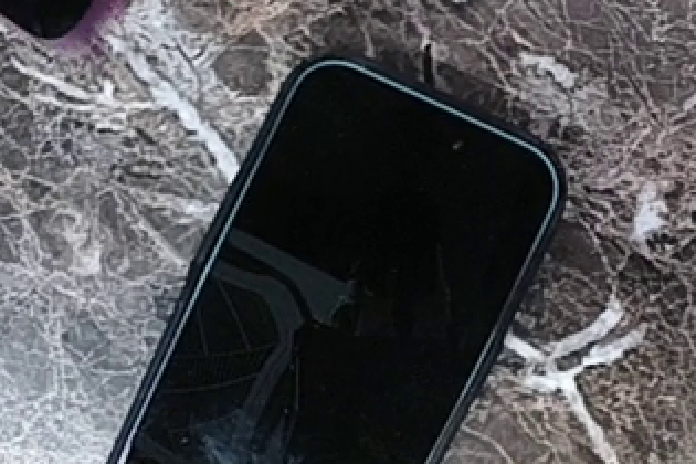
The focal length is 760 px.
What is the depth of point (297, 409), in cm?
17.8
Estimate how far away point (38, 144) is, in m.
0.20
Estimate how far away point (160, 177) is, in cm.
19.9
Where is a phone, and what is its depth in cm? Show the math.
Location: (367, 259)
Edge pixels: (186, 285), (458, 422)
Size in the image = √((458 − 186)² + (422 − 285)²) = 305 px
Real size ≈ 7.5 cm
Distance = focal length × real size / size in the image = 760 × 7.5 / 305 = 18.7 cm
